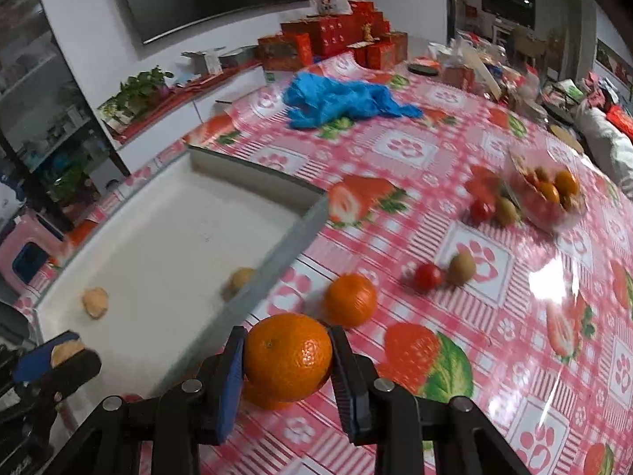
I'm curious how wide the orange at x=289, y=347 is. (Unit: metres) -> 0.033 metres
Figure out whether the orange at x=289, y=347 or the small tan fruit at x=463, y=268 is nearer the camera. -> the orange
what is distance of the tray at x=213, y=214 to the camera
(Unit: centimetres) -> 27.5 centimetres
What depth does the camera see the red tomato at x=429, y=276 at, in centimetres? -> 18.2 centimetres
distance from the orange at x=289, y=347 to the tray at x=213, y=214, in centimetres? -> 21.4 centimetres
